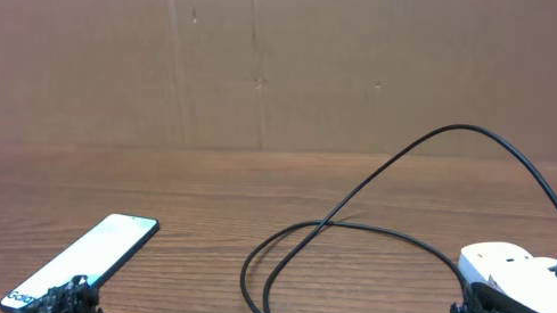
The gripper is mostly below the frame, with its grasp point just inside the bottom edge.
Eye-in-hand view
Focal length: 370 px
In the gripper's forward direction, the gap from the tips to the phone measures 26.5 cm.
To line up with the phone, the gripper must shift left.
